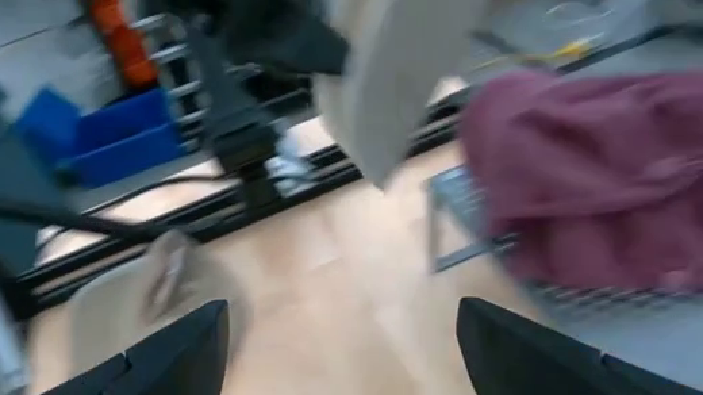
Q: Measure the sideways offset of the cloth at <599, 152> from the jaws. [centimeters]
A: 19.5 cm right.
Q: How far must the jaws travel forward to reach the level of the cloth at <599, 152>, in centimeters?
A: It's 20.2 cm.
